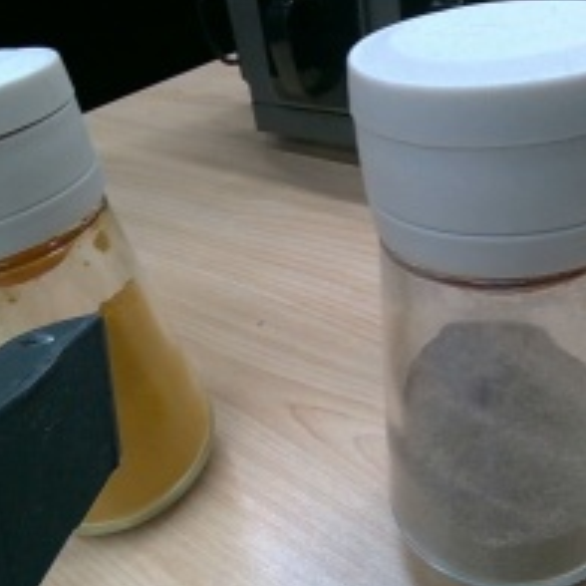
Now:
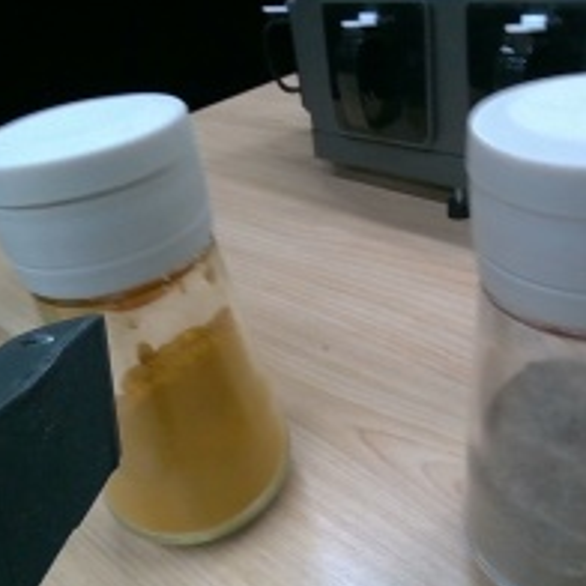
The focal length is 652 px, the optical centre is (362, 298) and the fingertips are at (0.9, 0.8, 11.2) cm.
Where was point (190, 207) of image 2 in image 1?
[70, 166]
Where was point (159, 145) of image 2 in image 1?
[22, 95]
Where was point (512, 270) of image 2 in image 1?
[402, 216]
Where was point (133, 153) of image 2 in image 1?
out of view
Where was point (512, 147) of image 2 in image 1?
[385, 74]
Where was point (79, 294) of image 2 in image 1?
out of view
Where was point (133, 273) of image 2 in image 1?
[6, 241]
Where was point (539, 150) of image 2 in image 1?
[414, 75]
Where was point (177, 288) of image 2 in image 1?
[67, 258]
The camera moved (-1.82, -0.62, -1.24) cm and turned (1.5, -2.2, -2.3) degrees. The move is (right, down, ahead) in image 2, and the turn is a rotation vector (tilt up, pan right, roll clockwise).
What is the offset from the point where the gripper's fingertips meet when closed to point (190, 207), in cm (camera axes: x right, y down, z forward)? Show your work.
Match in image 1: (70, 166)
Lens distortion: small
With the camera's turn undone = (70, 166) rotated by (-1.5, 2.2, 2.3) degrees = (106, 175)
Disparity in x = 106 − 190 = -84 px
Pixels from centre = 106 − 362 = -256 px
Depth = (focal length × move right − pixels from centre × move ahead) ÷ disparity = (652 × (-1.82) − (-256) × (-1.24)) ÷ (-84) = (-1186.64 − 317.44) ÷ (-84) = -1504.08 ÷ (-84) = 17.9 cm
Right of the camera = (x − centre x) × depth ÷ focal length = (190 − 362) × 17.9 ÷ 652 = -4.7 cm
Down from the camera = (y − centre y) × depth ÷ focal length = (207 − 298) × 17.9 ÷ 652 = -2.5 cm
From the fingertips = (right, down, depth) − fingertips = (-4.7, -2.5, 17.9) − (0.9, 0.8, 11.2) = (-5.6, -3.3, 6.7) cm
If I closed now, would that point be between the fingertips? no
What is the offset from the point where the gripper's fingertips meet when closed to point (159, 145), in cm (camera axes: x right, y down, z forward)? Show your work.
Match in image 1: (22, 95)
Lens distortion: small
With the camera's turn undone = (22, 95) rotated by (-1.5, 2.2, 2.3) degrees = (64, 105)
Disparity in x = 64 − 159 = -95 px
Pixels from centre = 64 − 362 = -298 px
Depth = (focal length × move right − pixels from centre × move ahead) ÷ disparity = (652 × (-1.82) − (-298) × (-1.24)) ÷ (-95) = (-1186.64 − 369.52) ÷ (-95) = -1556.16 ÷ (-95) = 16.4 cm
Right of the camera = (x − centre x) × depth ÷ focal length = (159 − 362) × 16.4 ÷ 652 = -5.1 cm
Down from the camera = (y − centre y) × depth ÷ focal length = (145 − 298) × 16.4 ÷ 652 = -3.8 cm
From the fingertips = (right, down, depth) − fingertips = (-5.1, -3.8, 16.4) − (0.9, 0.8, 11.2) = (-6.0, -4.6, 5.2) cm
If I closed now, would that point be between the fingertips? no
